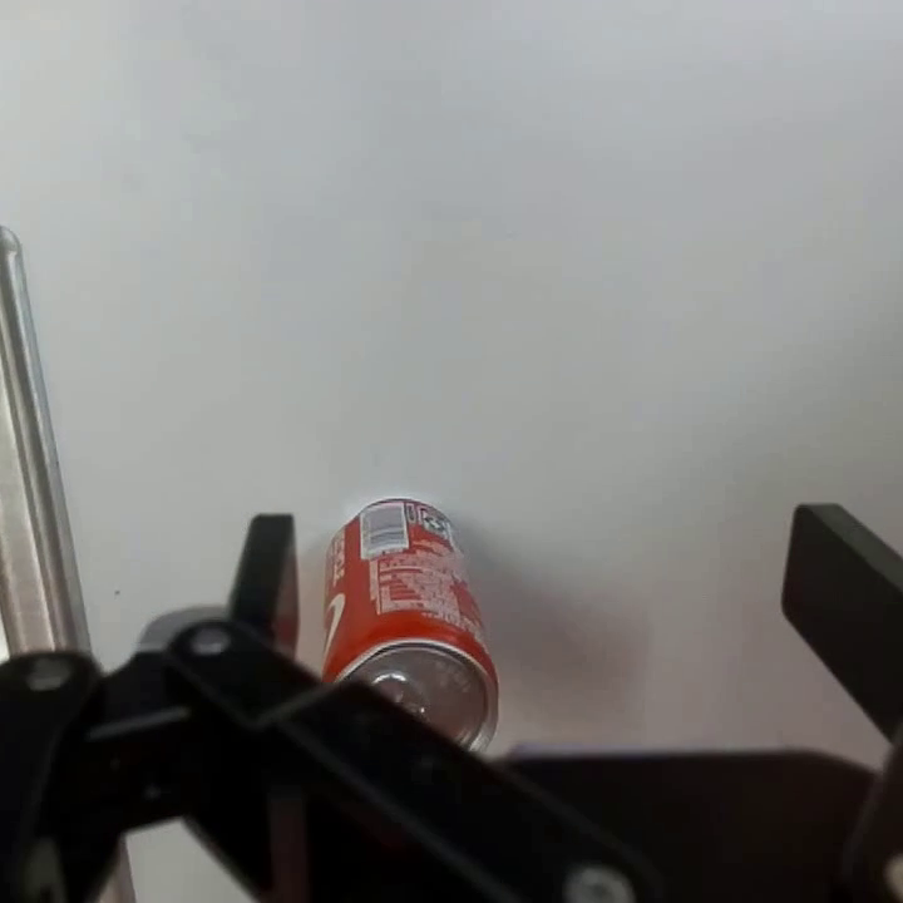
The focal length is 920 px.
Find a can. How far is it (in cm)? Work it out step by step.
Position in the image: (403, 618)
Endpoints: (325, 620), (482, 625)
Apparent size = sqrt((482 - 325)**2 + (625 - 620)**2) = 157 px
Physical size ~ 5.2 cm
Depth = focal length * physical size / apparent size = 920 * 5.2 / 157 = 30.5 cm
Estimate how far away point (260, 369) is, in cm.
35.7
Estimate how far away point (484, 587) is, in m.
0.392
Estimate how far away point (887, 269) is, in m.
0.345
